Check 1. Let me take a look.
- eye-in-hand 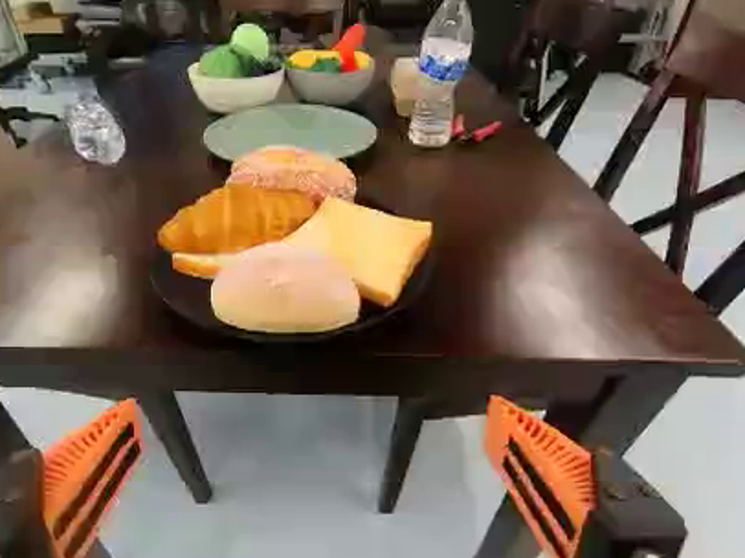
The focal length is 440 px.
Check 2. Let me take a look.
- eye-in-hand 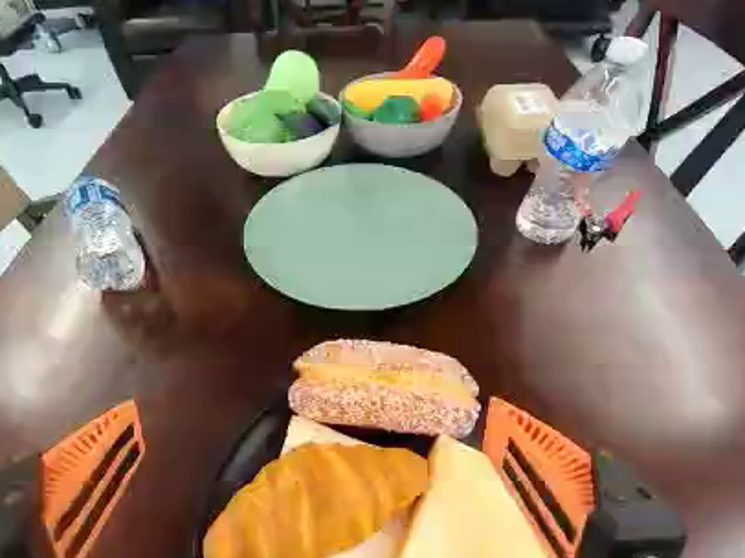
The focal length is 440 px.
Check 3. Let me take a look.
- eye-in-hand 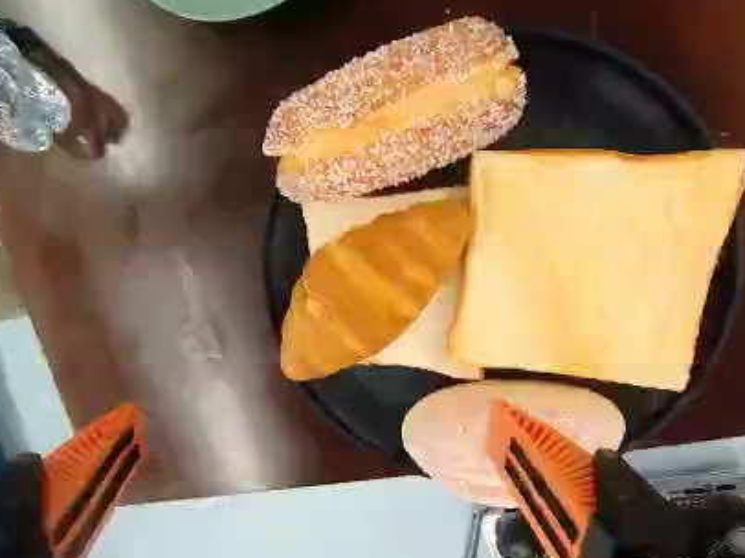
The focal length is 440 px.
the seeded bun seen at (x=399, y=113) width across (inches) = 2
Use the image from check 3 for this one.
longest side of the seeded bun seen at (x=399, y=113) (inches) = 5
